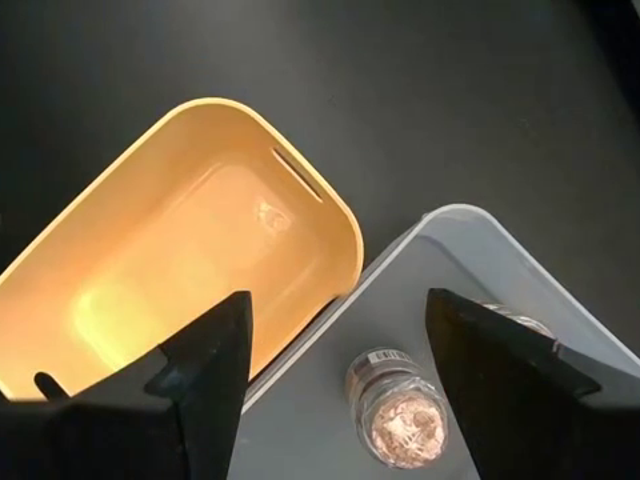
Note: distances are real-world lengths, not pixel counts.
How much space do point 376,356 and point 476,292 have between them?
0.07 meters

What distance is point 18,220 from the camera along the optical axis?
0.23m

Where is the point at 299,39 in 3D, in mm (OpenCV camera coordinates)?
(-12, -112, 241)

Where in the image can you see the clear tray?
(508, 268)

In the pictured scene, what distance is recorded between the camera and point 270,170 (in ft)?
0.75

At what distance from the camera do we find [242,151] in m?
0.23

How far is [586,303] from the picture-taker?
0.24m

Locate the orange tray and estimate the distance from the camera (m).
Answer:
[176,254], 0.234 m

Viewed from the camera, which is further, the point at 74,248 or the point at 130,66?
the point at 130,66

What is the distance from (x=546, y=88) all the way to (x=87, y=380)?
0.952 feet

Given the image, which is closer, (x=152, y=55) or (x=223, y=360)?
(x=223, y=360)

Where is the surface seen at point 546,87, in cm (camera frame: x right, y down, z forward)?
(12.3, -8.3, 24.3)

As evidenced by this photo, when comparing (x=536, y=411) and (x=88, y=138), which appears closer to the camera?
(x=536, y=411)

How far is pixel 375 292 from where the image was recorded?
0.24 metres

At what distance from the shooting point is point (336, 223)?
20.0 cm

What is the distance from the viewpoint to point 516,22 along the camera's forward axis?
0.798 feet

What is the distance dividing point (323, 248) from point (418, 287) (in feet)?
0.18

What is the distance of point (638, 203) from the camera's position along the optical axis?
243 mm

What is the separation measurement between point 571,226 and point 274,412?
191 millimetres
